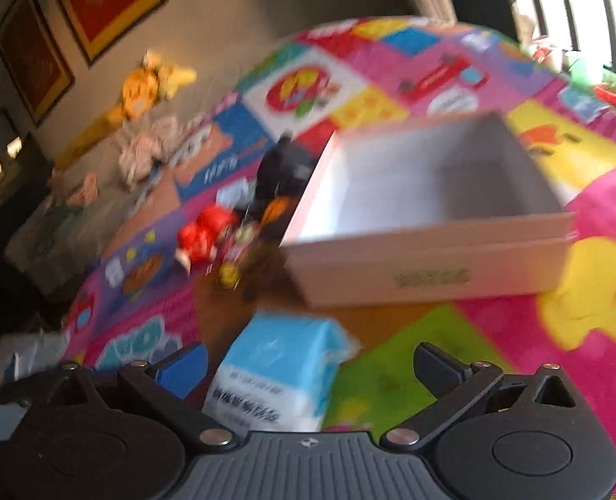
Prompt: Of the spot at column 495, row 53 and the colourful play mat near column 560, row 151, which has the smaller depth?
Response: colourful play mat near column 560, row 151

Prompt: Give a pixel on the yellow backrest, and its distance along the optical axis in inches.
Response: Yellow backrest not visible

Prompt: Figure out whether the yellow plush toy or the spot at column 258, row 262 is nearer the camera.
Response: spot at column 258, row 262

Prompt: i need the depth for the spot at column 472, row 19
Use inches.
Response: 30.5

